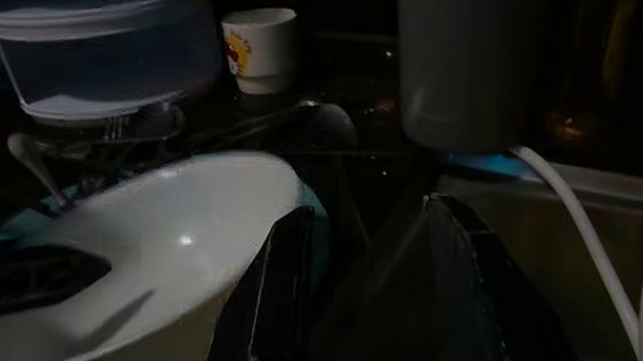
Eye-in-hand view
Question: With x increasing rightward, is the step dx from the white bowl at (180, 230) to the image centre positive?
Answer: Yes.

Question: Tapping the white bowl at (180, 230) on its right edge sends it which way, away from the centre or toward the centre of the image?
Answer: Away from the centre.

